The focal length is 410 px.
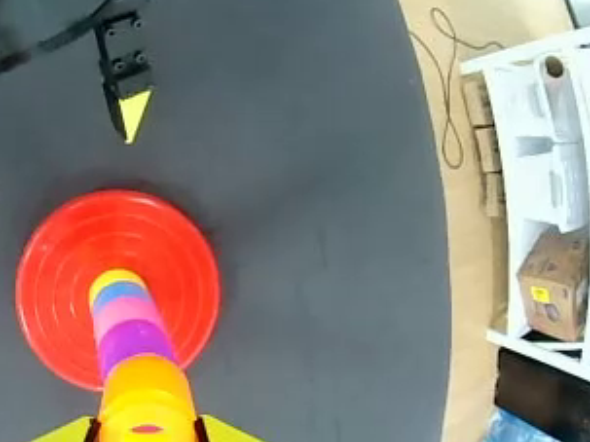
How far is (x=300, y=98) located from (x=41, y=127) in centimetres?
23.3

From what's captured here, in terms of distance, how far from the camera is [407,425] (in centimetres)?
46.4

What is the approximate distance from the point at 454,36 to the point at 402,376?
145.4 cm

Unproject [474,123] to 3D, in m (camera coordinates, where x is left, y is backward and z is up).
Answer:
(-0.722, -1.479, 0.384)

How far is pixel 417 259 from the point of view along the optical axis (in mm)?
448

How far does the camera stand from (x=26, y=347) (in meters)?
0.282

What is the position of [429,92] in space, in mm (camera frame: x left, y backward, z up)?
(-504, -1377, 455)

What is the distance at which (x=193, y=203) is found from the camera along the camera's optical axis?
1.122 feet

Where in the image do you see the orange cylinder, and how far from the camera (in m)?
(148,427), 0.088 m

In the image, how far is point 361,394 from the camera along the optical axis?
0.427 m

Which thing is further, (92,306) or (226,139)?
(226,139)

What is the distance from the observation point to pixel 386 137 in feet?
1.389

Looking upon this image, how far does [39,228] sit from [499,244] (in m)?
1.671

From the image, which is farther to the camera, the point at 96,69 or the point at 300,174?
the point at 300,174

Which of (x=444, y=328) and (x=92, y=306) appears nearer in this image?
(x=92, y=306)

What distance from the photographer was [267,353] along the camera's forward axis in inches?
14.85

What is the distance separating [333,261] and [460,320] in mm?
1291

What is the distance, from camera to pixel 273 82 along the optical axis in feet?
1.213
